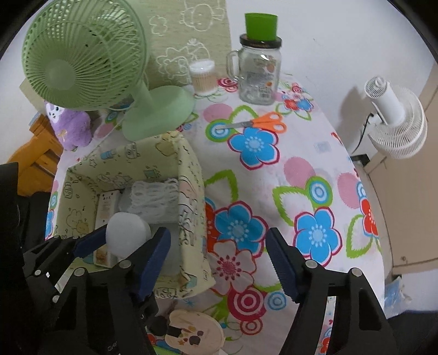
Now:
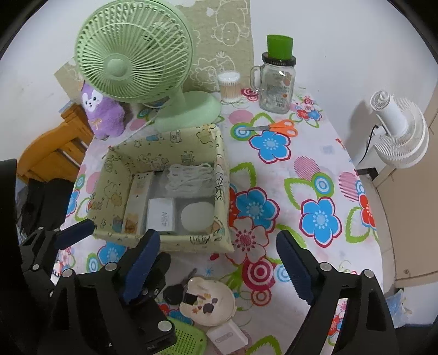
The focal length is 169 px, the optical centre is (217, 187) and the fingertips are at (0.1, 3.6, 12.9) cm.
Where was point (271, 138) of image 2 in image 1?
[255, 136]
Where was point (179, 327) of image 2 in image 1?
out of view
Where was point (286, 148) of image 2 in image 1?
[273, 148]
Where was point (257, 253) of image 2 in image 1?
[243, 281]
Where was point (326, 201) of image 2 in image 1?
[324, 212]
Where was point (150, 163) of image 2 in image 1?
[111, 182]
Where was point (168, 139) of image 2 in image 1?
[124, 155]
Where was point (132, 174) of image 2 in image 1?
[97, 193]
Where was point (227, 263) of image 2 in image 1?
[210, 294]
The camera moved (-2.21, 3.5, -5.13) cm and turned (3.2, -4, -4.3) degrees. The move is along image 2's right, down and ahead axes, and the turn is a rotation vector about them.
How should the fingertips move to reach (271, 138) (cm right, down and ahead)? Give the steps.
Same point in image 1: (255, 136)
Lens distortion: too large to triangulate
Depth by eye ≈ 32.3 cm
Right of the camera ≈ 11.2 cm
Down from the camera ≈ -10.1 cm
Offset = (right, down, depth) − fingertips = (11.2, -10.1, 32.3) − (0.1, 3.6, 12.9) = (11.1, -13.7, 19.4) cm
Would the fingertips close on that exact spot? no
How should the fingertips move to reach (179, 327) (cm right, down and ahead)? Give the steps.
Same point in image 1: out of view, so can't triangulate
Depth by eye ≈ 18.0 cm
Right of the camera ≈ -5.6 cm
Down from the camera ≈ 20.9 cm
Offset = (right, down, depth) − fingertips = (-5.6, 20.9, 18.0) − (0.1, 3.6, 12.9) = (-5.7, 17.3, 5.1) cm
Would the fingertips close on that exact spot? no
